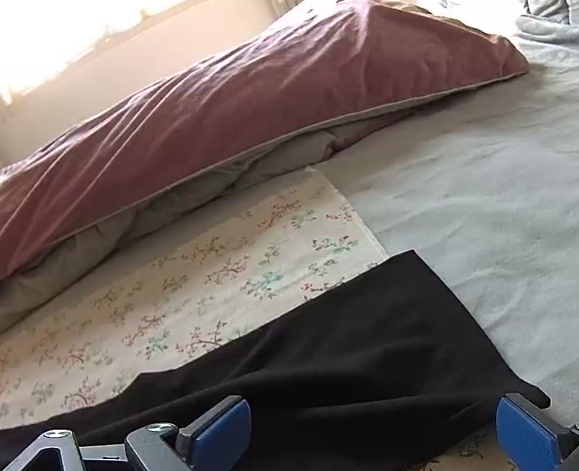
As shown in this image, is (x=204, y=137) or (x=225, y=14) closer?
(x=204, y=137)

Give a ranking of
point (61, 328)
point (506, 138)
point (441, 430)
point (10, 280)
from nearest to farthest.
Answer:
point (441, 430) → point (506, 138) → point (61, 328) → point (10, 280)

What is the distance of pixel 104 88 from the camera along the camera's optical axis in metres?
2.30

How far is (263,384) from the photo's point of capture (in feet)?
0.99

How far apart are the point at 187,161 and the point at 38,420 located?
0.40 m

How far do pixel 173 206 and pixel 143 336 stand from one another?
10.85 inches

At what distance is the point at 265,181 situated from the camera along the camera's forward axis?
2.301ft

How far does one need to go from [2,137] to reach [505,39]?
2.54 metres

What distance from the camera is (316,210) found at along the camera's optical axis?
0.54 m

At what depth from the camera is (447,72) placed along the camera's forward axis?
26.84 inches

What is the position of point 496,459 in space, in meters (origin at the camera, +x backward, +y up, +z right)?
(-0.215, -0.120, 0.108)

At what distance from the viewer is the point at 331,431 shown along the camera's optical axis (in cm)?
26.5

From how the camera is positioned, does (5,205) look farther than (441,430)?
Yes

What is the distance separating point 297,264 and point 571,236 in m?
0.26

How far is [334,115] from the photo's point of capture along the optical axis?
67.5cm

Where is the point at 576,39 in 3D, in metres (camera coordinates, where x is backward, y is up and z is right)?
(-0.672, 0.365, 0.481)

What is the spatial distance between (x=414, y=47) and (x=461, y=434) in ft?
2.03

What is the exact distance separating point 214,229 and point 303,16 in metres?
0.53

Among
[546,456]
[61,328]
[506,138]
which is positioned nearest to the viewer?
[546,456]

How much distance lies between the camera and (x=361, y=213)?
49.9cm

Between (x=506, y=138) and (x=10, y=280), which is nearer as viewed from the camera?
(x=506, y=138)

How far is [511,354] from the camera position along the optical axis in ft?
0.89

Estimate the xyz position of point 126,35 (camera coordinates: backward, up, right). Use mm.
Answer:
(-2220, 1041, -882)
